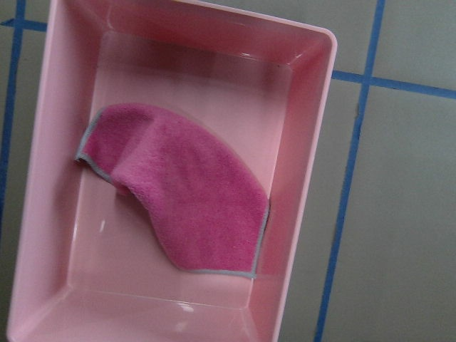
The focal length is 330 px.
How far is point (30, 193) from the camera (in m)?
0.273
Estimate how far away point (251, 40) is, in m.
0.332
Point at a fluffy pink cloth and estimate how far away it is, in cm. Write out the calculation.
Location: (204, 201)
Endpoints: (108, 106), (256, 264)
Size in the image = √((256 - 108)² + (264 - 106)²) = 216 px
Actual size ≈ 24.2 cm
Distance from the camera = focal length × actual size / size in the image = 330 × 24.2 / 216 = 37.0 cm
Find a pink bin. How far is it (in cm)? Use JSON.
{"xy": [247, 73], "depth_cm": 38.0}
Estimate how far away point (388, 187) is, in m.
0.409
